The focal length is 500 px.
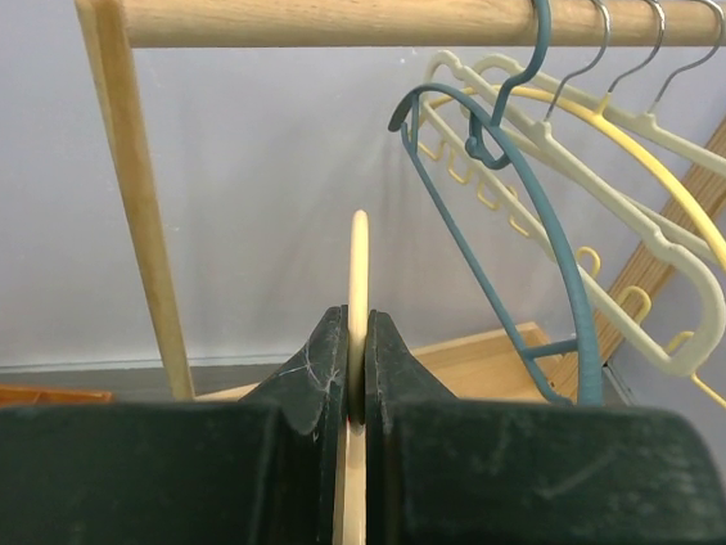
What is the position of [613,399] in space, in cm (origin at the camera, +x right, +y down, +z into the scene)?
(40.1, 20.3, 80.5)

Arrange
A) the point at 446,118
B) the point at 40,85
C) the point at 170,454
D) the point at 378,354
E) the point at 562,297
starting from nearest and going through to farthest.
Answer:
the point at 170,454, the point at 378,354, the point at 40,85, the point at 446,118, the point at 562,297

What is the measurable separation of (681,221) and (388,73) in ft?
1.135

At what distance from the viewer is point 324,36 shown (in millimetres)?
245

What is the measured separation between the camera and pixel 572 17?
28.8cm

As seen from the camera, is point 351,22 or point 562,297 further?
point 562,297

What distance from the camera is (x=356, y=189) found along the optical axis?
0.631m

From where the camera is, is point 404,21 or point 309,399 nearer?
point 309,399

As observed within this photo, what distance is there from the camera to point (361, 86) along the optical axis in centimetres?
54.7

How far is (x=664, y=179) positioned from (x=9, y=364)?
2.767 feet

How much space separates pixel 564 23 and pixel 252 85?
340 millimetres

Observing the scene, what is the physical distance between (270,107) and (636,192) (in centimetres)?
51.0

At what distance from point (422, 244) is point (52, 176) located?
463mm

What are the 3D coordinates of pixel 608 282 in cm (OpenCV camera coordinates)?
(39.9, 1.6, 81.7)

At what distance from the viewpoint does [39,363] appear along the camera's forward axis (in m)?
0.735

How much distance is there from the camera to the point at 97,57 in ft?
0.681

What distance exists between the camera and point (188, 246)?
647mm

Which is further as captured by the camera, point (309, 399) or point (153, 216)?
point (153, 216)

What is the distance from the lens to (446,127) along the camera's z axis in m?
0.469

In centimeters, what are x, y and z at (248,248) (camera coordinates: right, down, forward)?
(-15.1, -3.2, 66.5)

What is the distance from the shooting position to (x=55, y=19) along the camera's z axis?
0.460 m

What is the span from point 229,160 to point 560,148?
0.378m

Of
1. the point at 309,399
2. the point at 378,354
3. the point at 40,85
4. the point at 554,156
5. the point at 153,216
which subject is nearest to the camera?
the point at 309,399
